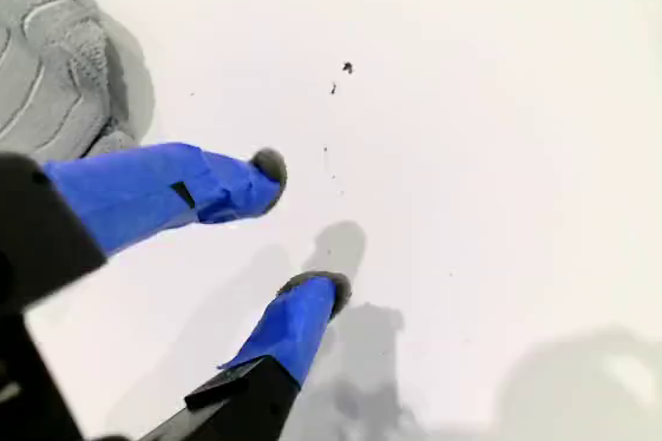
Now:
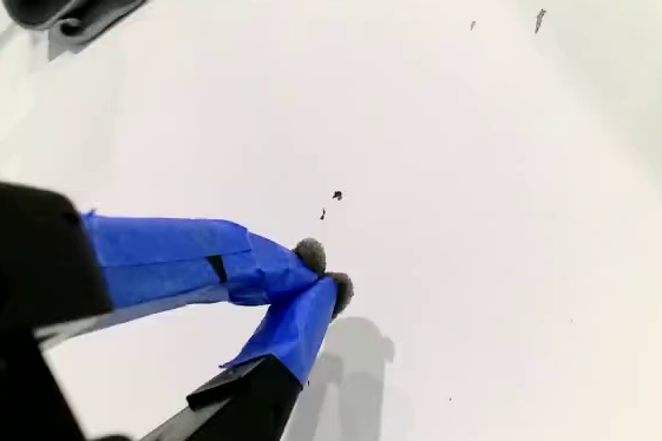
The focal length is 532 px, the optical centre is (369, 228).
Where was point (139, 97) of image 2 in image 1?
out of view
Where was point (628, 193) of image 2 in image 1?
[645, 103]
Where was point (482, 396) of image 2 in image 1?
[489, 274]
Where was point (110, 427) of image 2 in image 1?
[169, 274]
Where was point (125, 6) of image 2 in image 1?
out of view
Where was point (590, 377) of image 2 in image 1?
[581, 266]
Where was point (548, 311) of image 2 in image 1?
[554, 208]
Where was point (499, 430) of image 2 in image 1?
[501, 301]
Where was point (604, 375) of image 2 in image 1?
[593, 265]
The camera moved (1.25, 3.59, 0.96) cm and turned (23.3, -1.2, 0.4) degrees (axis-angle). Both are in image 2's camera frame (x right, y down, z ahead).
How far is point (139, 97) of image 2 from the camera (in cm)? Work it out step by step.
Match in image 1: out of view, so can't triangulate
Depth by eye ≈ 24.7 cm
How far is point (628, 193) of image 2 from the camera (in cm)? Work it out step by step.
Match in image 1: (645, 103)
Lens distortion: small
With the camera's turn undone = (645, 103) rotated by (-23.3, 1.2, -0.4) degrees = (656, 320)
Disparity in y = 320 − 193 = 127 px
Pixels from centre = 320 − 228 = 92 px
Depth = (focal length × move down − pixels from centre × move ahead) ÷ disparity = (532 × 3.59 − 92 × 0.96) ÷ 127 = (1909.88 − 88.32) ÷ 127 = 1821.56 ÷ 127 = 14.3 cm
